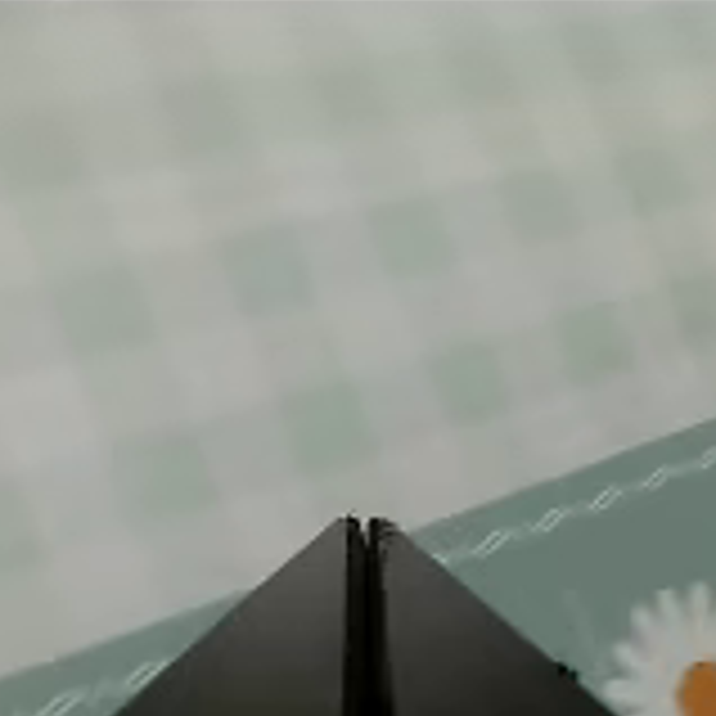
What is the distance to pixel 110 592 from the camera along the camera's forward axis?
1.423ft

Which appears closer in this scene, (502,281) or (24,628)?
(24,628)

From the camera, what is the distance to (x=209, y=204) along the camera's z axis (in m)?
0.490

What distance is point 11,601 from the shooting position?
0.419 meters

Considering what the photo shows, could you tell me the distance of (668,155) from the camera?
0.598 metres

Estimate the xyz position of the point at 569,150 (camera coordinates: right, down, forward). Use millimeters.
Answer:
(112, -110, 574)

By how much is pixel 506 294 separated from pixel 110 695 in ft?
0.863

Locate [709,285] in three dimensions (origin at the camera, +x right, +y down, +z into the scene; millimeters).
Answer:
(191, -39, 587)

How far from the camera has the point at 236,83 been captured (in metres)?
0.511

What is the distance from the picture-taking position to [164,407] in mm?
460

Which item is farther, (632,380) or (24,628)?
(632,380)

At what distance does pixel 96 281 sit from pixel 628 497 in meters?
0.276

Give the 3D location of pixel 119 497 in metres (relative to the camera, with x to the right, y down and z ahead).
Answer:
(-0.098, 0.057, 0.444)

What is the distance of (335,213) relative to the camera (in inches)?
20.20

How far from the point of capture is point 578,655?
507 mm

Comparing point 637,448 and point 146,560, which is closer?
point 146,560

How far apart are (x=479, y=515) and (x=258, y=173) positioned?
7.45 inches

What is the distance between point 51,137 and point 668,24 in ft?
1.160

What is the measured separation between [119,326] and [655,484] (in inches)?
10.88

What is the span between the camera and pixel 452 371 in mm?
516

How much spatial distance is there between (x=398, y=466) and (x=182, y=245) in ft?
0.454
